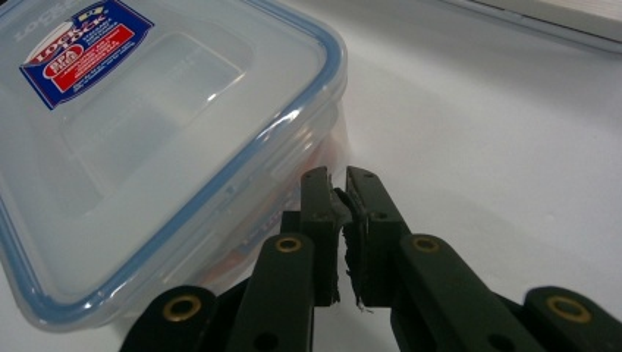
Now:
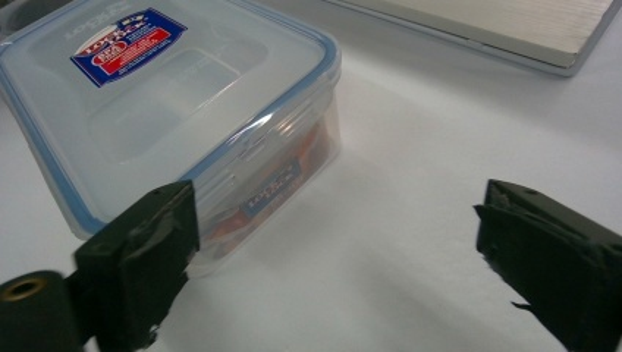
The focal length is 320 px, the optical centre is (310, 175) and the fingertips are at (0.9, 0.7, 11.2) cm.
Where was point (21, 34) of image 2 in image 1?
out of view
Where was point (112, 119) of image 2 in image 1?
[69, 153]
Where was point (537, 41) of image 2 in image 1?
[594, 10]
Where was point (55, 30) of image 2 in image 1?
[5, 28]
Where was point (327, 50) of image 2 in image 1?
[329, 52]
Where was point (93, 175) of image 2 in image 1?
[47, 232]
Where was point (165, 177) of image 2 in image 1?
[140, 229]
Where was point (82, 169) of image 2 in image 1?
[35, 224]
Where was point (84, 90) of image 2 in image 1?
[35, 111]
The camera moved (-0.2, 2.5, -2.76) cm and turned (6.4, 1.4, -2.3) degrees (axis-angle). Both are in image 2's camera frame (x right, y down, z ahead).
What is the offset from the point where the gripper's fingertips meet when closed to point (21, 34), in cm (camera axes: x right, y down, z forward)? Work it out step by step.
Same point in image 1: out of view, so can't triangulate
Depth by eye ≈ 18.0 cm
Right of the camera ≈ -16.4 cm
Down from the camera ≈ -8.0 cm
Offset = (right, down, depth) - fingertips = (-16.4, -8.0, 18.0) - (0.9, 0.7, 11.2) = (-17.3, -8.7, 6.8) cm
Between the fingers? no
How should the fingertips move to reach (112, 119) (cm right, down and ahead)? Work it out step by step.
Same point in image 1: (69, 153)
Lens distortion: small
Corrected for the turn = (69, 153) rotated by (-6.4, -1.4, 2.3) degrees = (58, 179)
Disparity in y = 179 - 119 = 60 px
Pixels from centre = 179 - 175 = 4 px
Depth = (focal length · move down - pixels from centre · move ahead) / disparity = (320 · 2.5 - 4 · (-2.76)) / 60 = (800 - (-11.04)) / 60 = 811.04 / 60 = 13.5 cm
Right of the camera = (x - centre x) · depth / focal length = (112 - 310) · 13.5 / 320 = -8.4 cm
Down from the camera = (y - centre y) · depth / focal length = (119 - 175) · 13.5 / 320 = -2.4 cm
Offset = (right, down, depth) - fingertips = (-8.4, -2.4, 13.5) - (0.9, 0.7, 11.2) = (-9.3, -3.1, 2.3) cm
Between the fingers? no
